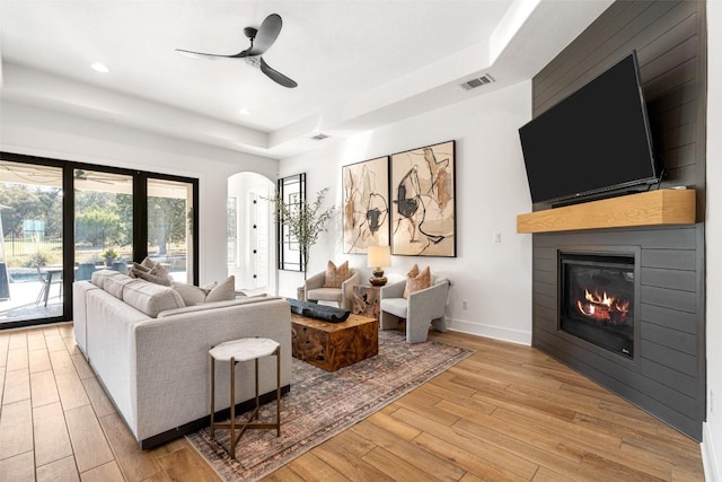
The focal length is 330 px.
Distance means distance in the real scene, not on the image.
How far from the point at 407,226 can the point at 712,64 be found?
10.8 ft

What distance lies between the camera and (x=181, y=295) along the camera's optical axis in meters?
2.33

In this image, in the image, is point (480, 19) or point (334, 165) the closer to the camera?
point (480, 19)

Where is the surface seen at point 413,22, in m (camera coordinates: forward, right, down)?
(3.06, 0.48, -2.00)

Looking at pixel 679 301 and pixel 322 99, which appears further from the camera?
pixel 322 99

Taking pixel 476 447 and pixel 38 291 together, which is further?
pixel 38 291

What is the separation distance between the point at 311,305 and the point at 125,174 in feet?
12.9

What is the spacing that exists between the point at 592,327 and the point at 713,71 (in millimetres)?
1980

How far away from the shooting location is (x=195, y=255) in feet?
19.3

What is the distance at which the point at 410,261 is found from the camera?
15.6 feet

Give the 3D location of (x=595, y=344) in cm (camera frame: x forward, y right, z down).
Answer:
(276, 193, 86)

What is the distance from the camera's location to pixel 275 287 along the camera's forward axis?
7105 mm

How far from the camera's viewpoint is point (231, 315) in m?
2.13

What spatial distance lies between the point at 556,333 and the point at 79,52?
18.6 ft

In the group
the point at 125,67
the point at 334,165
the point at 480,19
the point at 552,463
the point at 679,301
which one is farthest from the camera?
the point at 334,165

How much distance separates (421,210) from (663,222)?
9.12ft

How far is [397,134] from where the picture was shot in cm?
488

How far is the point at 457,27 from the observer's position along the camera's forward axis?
10.3ft

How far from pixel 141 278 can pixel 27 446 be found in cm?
134

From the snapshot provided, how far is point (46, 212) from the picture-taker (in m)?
4.52

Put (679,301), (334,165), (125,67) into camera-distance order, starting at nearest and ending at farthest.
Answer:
(679,301)
(125,67)
(334,165)

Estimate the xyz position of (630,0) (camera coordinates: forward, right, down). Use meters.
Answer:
(2.43, 1.96, -1.75)

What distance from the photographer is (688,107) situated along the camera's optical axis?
6.63ft
